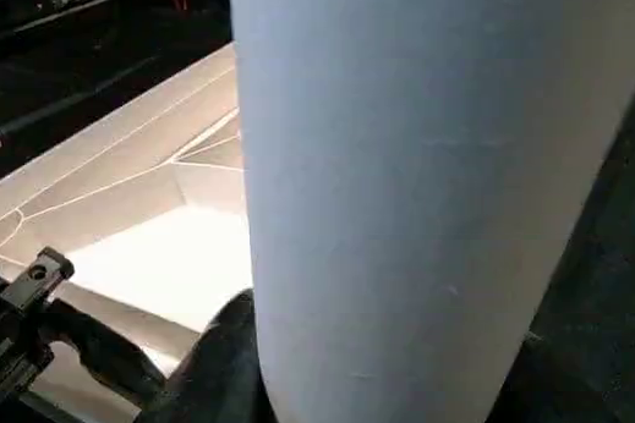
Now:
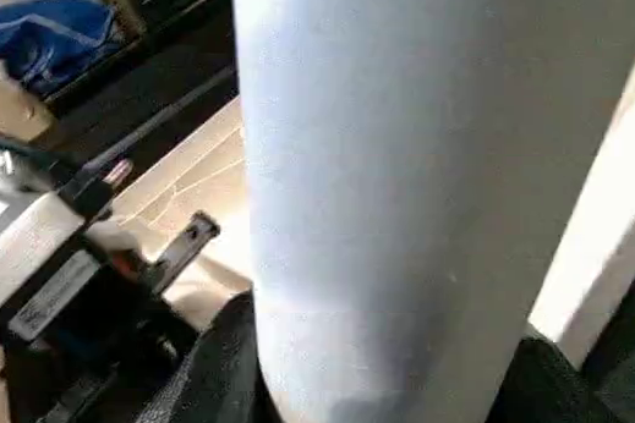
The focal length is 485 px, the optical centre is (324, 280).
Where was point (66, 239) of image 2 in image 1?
out of view
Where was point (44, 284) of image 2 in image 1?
out of view
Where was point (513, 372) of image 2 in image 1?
on the gripper
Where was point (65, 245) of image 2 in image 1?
out of view
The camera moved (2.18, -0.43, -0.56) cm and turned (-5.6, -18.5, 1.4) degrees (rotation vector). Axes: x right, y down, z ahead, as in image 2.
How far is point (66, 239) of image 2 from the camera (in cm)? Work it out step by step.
Same point in image 1: out of view, so can't triangulate
Depth ≈ 20.2 cm
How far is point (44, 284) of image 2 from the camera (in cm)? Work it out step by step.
Same point in image 1: out of view, so can't triangulate
Depth ≈ 20.0 cm
